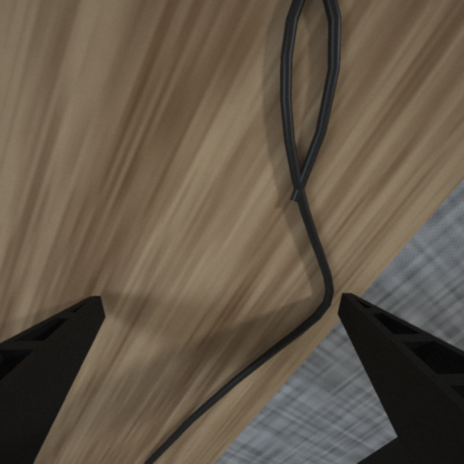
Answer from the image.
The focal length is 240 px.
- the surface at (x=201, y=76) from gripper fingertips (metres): 0.09
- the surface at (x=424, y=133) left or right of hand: right
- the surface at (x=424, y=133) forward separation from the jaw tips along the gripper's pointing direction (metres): 0.01
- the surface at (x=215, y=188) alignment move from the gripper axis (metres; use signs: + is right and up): (0.00, 0.05)
